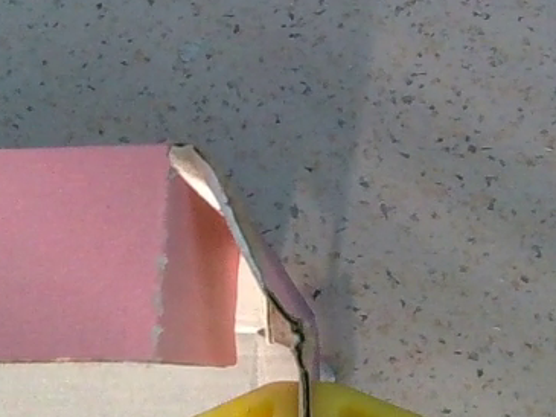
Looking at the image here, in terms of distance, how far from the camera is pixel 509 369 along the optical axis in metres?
0.196

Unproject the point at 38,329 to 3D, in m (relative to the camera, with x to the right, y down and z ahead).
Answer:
(-0.027, 0.014, 0.068)

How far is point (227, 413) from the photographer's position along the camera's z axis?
8.0 centimetres

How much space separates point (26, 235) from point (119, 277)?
0.041ft

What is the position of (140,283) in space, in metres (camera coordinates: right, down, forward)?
(-0.016, 0.009, 0.069)

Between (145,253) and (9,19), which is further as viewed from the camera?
(9,19)

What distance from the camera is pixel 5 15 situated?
0.229 metres

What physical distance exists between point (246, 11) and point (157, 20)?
0.034 meters

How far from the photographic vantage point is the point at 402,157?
0.693ft

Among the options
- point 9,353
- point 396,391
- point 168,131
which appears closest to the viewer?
point 9,353

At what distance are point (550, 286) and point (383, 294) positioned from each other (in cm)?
5.7

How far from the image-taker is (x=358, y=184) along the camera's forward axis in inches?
8.26

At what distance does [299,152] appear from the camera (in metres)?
0.213

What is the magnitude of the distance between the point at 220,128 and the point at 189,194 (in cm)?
14.1

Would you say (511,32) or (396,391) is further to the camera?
(511,32)

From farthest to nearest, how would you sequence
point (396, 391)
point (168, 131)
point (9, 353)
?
point (168, 131) > point (396, 391) > point (9, 353)

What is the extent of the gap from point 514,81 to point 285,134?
0.086m

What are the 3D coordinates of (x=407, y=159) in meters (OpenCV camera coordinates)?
(0.046, -0.018, 0.211)

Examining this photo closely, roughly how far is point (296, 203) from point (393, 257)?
1.52 inches

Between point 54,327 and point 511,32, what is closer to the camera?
point 54,327

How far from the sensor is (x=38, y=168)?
0.239 feet

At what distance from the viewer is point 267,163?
213 mm

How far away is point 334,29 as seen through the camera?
0.221 m
